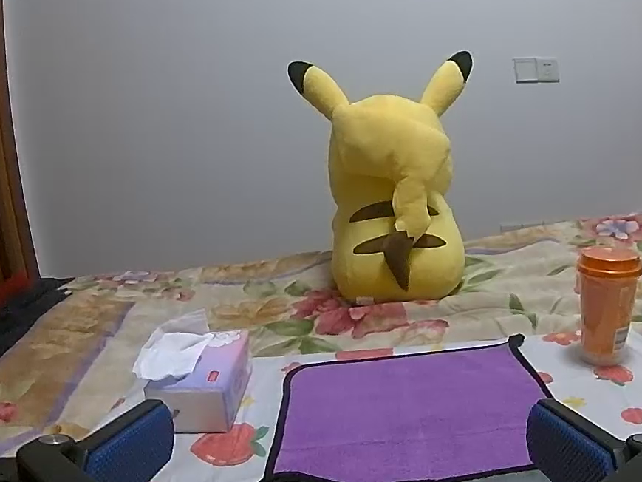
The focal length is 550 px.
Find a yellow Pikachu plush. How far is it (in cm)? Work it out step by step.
Pixel: (395, 234)
Endpoints: (381, 94), (394, 299)
Span in pixels = sqrt((394 - 381)**2 + (299 - 94)**2) = 205 px
Real span ~ 35.6 cm
Distance = focal length * real span / span in pixels = 550 * 35.6 / 205 = 95.5 cm
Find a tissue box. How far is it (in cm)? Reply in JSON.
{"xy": [202, 401], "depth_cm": 54.6}
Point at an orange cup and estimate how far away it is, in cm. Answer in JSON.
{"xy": [609, 274], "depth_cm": 58.5}
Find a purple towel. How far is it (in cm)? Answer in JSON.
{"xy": [420, 418], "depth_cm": 55.3}
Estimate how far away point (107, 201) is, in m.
1.896
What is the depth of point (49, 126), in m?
1.798
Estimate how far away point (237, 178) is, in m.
1.897
